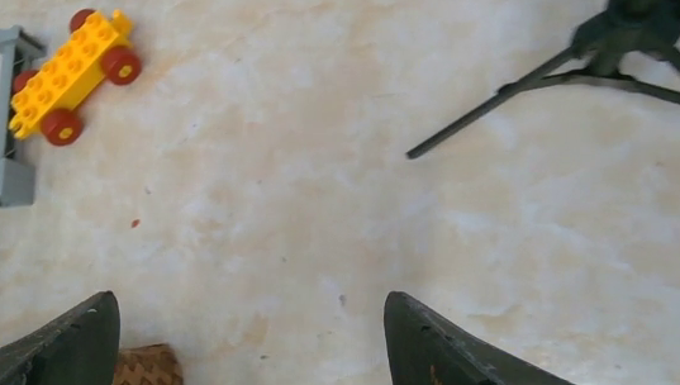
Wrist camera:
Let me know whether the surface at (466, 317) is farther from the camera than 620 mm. No
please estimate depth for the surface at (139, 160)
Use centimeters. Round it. 38 cm
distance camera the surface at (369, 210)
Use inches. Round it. 13 in
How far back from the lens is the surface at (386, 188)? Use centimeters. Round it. 34 cm
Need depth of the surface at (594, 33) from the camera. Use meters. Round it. 0.27 m
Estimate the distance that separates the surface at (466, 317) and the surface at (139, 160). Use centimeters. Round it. 24 cm
